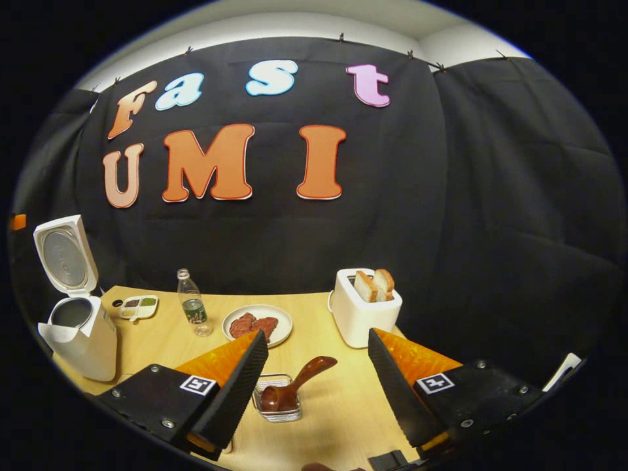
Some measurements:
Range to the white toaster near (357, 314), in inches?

Its depth is about 16.9 inches.

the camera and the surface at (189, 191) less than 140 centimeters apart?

Yes.

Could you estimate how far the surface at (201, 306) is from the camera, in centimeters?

The camera is 47.6 centimeters from the surface at (201, 306).

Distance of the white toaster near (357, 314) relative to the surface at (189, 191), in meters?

Somewhere around 0.730 meters.

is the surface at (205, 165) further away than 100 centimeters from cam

No.

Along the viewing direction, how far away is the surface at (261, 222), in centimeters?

It's about 76.1 centimeters away.

